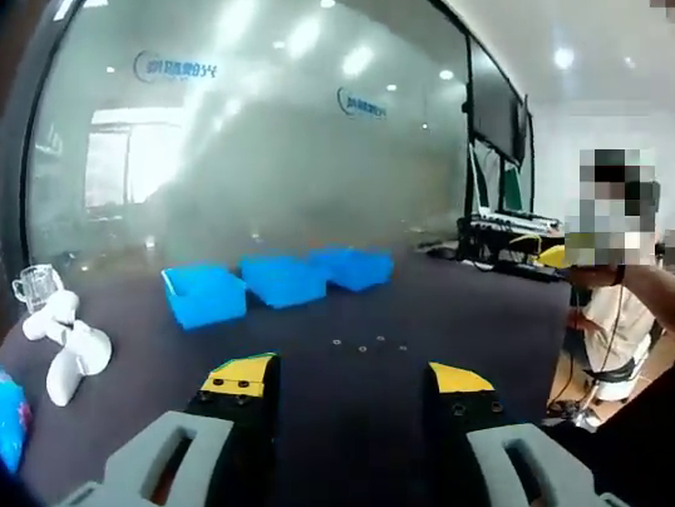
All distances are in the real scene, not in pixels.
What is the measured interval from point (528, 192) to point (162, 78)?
12.449 ft

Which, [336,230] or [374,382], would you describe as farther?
[336,230]

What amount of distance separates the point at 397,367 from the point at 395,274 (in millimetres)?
389

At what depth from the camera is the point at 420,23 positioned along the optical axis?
96.8 centimetres

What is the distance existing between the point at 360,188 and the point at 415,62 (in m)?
0.744

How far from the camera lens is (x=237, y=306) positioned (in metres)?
0.385

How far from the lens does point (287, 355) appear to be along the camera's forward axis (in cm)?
29.7

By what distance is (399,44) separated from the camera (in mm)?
904

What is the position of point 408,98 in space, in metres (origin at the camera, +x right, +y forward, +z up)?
(0.303, 1.002, 0.685)

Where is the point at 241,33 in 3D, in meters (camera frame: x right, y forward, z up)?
(-0.288, 0.522, 0.616)

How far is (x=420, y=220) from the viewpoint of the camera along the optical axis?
1.199 meters

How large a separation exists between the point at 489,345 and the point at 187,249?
66.8cm

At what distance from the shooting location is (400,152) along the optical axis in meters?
1.027

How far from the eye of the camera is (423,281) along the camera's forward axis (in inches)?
23.26

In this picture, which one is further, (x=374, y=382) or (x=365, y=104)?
(x=365, y=104)

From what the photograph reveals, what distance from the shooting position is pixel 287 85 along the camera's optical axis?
66.4 cm

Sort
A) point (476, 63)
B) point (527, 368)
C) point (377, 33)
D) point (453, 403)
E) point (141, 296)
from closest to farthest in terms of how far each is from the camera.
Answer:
point (453, 403), point (527, 368), point (141, 296), point (476, 63), point (377, 33)

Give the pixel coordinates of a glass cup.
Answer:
(35, 288)

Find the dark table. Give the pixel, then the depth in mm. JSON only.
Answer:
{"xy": [361, 397], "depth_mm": 229}
